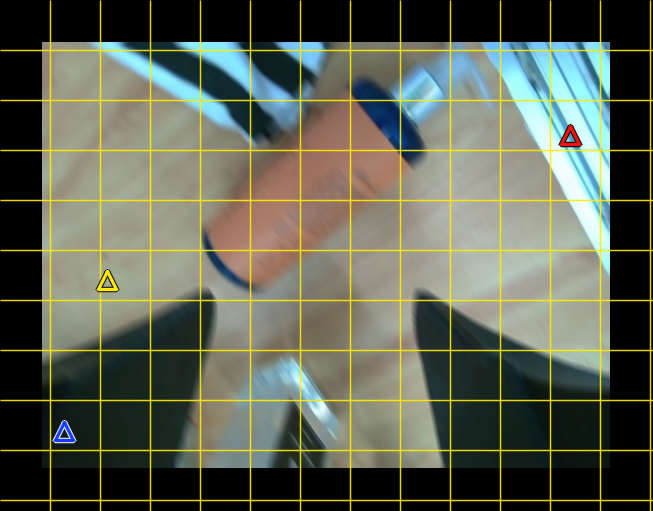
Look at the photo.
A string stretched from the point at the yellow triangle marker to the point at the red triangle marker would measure 14.0in.
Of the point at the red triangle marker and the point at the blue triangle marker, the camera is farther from the point at the red triangle marker.
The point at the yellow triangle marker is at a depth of 12.2in.
